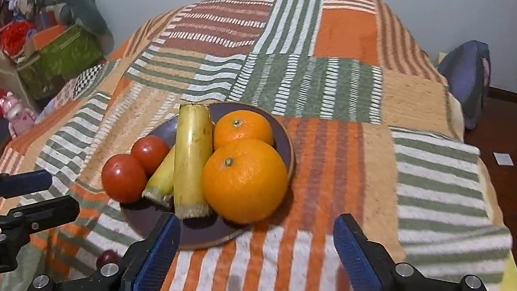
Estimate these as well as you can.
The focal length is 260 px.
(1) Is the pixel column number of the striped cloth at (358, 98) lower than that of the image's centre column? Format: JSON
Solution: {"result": "no"}
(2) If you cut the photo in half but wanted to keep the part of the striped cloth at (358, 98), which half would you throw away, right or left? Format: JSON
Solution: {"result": "left"}
